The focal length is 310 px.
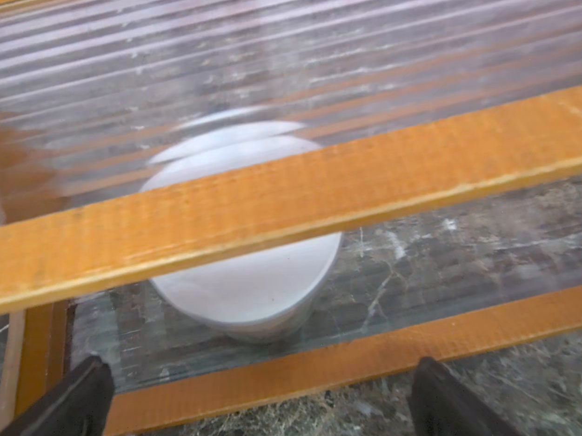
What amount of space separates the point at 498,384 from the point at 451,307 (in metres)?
0.045

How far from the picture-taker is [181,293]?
11.0 cm

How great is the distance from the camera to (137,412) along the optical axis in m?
0.180

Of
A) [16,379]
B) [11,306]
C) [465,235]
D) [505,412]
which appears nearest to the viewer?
[11,306]

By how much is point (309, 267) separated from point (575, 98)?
0.278 feet

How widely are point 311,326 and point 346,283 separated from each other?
0.120 ft

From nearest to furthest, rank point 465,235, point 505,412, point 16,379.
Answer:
point 16,379
point 505,412
point 465,235

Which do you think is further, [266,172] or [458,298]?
[458,298]

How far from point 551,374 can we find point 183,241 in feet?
0.788

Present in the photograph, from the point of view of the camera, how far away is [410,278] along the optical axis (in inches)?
8.92

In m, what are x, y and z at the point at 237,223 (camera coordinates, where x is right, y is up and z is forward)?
(-0.013, -0.001, 0.074)

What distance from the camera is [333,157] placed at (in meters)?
0.081

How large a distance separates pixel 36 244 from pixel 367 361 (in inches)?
6.87

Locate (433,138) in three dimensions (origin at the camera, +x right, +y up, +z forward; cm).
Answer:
(3.6, 1.9, 8.3)

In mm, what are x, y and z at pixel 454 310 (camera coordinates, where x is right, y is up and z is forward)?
(104, -55, 220)

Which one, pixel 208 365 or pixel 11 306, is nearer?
pixel 11 306

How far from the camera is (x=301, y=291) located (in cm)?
11.1

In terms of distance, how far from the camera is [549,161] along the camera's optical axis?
8.0 cm

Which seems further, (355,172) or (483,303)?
(483,303)

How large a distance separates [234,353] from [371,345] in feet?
0.285

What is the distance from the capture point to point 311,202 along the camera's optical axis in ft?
0.250

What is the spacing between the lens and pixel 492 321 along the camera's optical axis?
0.200 m

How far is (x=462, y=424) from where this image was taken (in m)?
0.081
